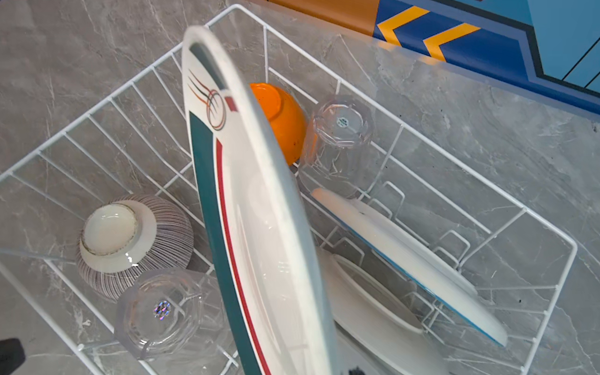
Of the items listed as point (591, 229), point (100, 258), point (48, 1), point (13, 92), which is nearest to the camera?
point (100, 258)

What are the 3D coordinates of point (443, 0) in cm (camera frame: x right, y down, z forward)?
(22.0, -26.5, 47.0)

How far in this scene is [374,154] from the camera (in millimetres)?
446

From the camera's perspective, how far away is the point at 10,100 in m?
0.50

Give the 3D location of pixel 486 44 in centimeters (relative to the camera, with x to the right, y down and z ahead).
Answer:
(30.4, -21.6, 49.0)

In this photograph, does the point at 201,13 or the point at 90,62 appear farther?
the point at 201,13

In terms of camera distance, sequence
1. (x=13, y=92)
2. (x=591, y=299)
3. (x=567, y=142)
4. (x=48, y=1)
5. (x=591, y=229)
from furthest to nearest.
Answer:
(x=48, y=1) → (x=13, y=92) → (x=567, y=142) → (x=591, y=229) → (x=591, y=299)

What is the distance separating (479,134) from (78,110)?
577 millimetres

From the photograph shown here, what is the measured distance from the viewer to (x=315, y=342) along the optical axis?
0.07m

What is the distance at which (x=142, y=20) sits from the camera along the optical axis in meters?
0.56

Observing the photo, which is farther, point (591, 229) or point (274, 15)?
point (274, 15)

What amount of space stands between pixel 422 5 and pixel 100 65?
0.50 meters

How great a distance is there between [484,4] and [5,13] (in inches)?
28.94

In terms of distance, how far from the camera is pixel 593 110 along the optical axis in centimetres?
48.8

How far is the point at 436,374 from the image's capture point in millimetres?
212

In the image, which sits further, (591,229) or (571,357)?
(591,229)

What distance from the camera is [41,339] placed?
366 millimetres

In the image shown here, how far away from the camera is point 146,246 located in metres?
0.33

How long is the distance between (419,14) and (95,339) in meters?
0.60

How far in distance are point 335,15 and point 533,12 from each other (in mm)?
312

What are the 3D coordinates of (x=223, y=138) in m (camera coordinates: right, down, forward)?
(-0.034, -0.021, 0.154)

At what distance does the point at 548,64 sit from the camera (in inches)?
18.47

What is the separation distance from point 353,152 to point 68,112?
1.340ft
